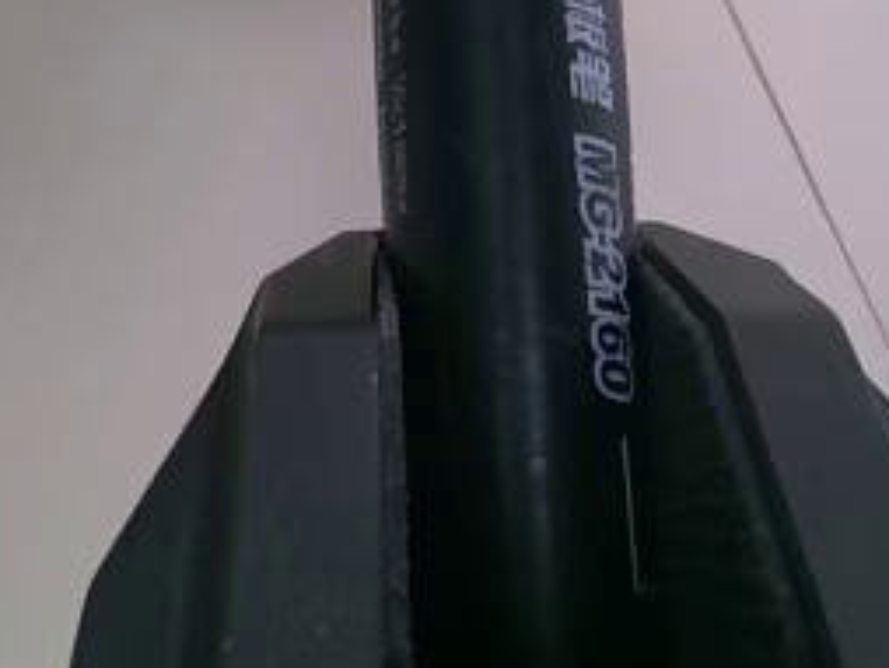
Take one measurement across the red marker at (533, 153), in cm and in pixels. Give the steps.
Actual size ≈ 1.6 cm
Opposite edges: (382, 162), (626, 149)
Size in pixels = sqrt((626 - 382)^2 + (162 - 149)^2) = 244 px
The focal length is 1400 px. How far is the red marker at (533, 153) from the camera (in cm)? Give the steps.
Distance = focal length * actual size / size in pixels = 1400 * 1.6 / 244 = 9.2 cm
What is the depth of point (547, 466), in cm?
8.1
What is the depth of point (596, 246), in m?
0.087
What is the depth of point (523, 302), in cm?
8.5
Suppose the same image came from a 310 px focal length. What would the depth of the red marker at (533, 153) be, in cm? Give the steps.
Distance = focal length * actual size / size in pixels = 310 * 1.6 / 244 = 2.0 cm
